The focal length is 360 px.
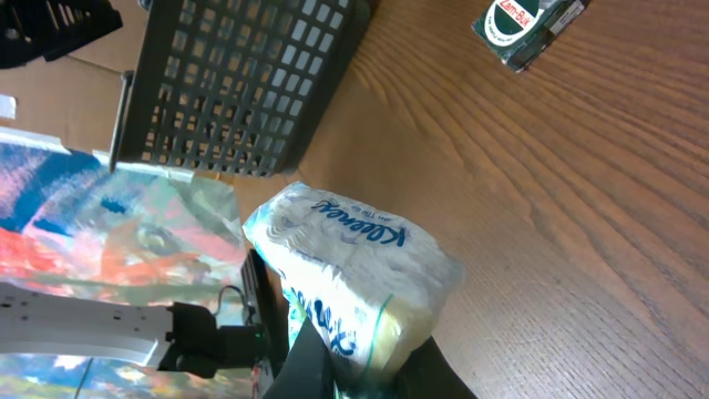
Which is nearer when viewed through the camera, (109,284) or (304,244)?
(304,244)

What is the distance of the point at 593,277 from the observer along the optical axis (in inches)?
8.78

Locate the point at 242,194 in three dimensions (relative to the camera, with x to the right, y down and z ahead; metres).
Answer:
(-0.275, -0.008, 0.907)

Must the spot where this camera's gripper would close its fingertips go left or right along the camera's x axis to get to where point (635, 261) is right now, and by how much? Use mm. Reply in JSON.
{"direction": "right", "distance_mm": 165}

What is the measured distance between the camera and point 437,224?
34.1 cm

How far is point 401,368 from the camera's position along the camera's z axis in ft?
0.199

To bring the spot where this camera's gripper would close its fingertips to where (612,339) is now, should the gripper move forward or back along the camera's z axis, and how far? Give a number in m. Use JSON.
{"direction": "forward", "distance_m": 0.113}

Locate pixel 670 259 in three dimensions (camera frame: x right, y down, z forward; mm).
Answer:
(174, 34, 194)

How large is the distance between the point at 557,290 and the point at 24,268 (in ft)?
4.015

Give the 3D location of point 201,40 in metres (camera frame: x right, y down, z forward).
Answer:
(-0.190, -0.199, 0.452)

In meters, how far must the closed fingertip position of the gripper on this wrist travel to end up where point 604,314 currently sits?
0.197

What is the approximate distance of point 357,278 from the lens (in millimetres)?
74

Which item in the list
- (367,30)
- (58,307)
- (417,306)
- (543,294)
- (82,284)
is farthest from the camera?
(82,284)

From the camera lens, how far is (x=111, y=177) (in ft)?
2.938

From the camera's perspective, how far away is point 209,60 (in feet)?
1.541

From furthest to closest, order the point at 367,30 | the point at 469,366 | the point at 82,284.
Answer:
the point at 82,284 > the point at 367,30 > the point at 469,366

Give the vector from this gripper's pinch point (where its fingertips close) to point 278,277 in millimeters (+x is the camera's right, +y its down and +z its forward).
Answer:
(-127, 105, 536)

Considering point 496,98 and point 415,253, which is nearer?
point 415,253

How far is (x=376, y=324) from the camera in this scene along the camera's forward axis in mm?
65

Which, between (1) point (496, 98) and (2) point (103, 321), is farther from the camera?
(2) point (103, 321)

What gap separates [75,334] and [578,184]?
20.50 inches

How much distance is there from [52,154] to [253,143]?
582 millimetres

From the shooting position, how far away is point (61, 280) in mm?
995

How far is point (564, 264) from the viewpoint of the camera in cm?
23.9

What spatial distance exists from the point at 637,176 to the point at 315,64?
1.428 feet

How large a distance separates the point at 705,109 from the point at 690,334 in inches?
4.74

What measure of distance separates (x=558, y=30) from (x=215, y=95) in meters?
0.417
